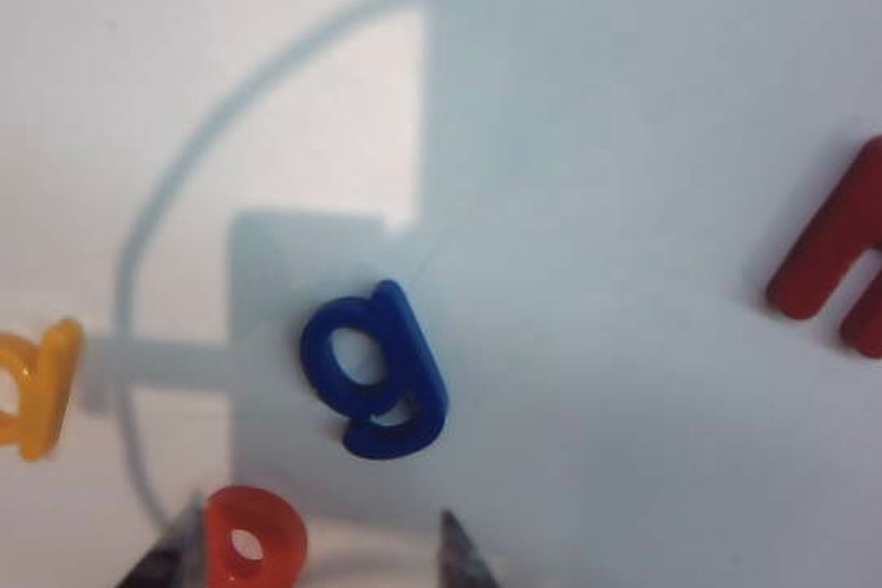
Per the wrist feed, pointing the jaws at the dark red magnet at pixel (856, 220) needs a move up.
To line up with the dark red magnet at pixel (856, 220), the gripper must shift right.
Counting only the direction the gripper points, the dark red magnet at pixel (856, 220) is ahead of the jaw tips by 4.2 cm.
